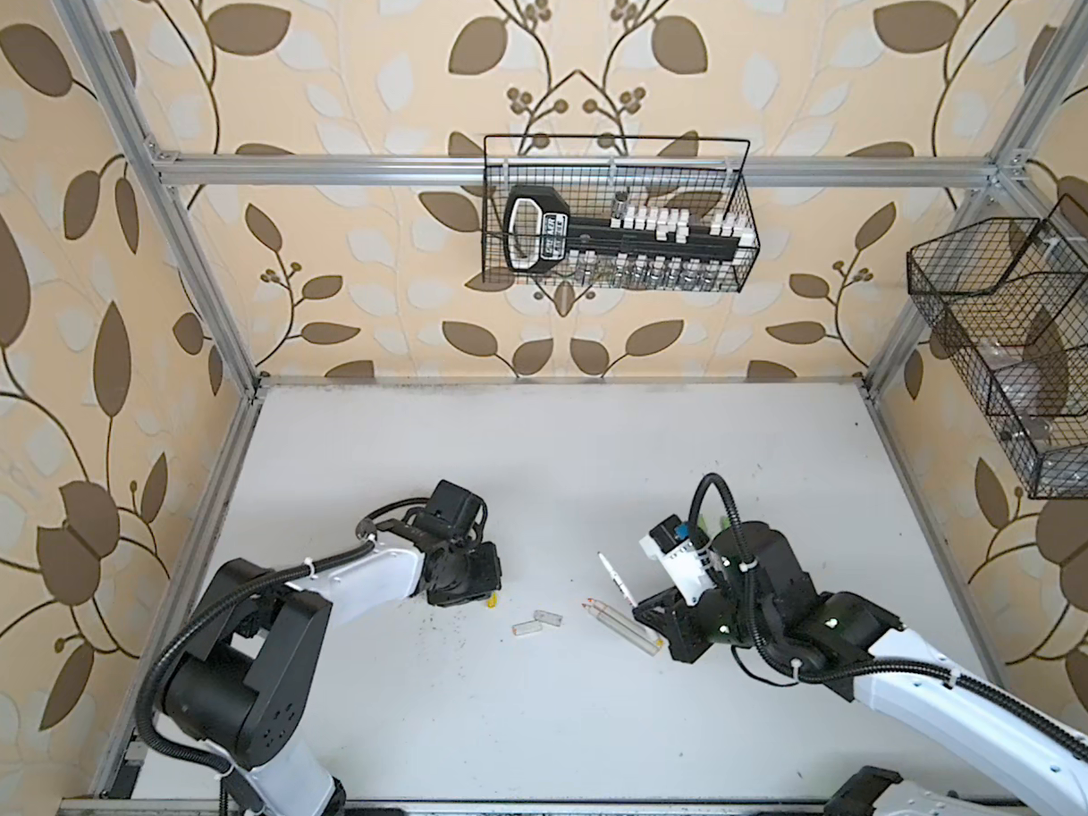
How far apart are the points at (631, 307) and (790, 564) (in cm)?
64.4
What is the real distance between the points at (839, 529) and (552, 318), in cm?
58.5
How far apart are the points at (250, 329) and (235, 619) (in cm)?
81.2
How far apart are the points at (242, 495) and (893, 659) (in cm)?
96.1
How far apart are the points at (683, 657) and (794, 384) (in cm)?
74.7
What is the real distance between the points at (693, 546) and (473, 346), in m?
0.66
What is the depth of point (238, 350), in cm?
122.0
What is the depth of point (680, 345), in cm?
121.2
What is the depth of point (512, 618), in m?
0.94
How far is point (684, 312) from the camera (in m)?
1.16
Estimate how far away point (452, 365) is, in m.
1.25
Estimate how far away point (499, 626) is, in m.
0.94
